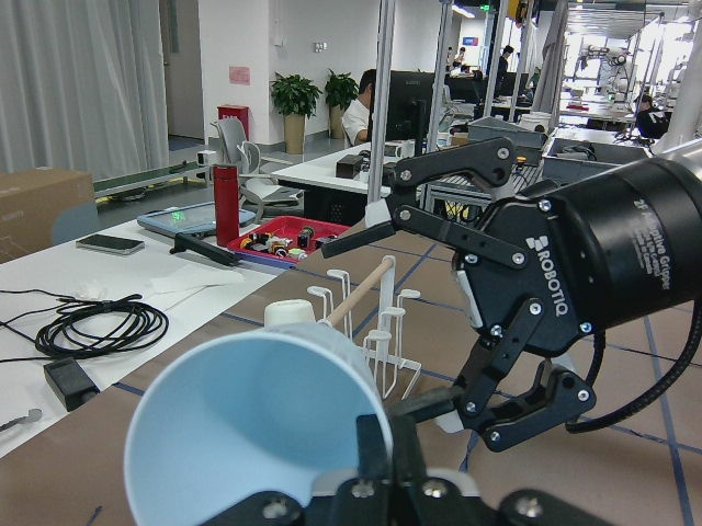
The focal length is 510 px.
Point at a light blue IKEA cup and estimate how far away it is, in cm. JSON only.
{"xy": [252, 413], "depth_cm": 20.3}
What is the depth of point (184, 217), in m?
1.508
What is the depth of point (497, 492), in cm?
57.1
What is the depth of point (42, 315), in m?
1.008
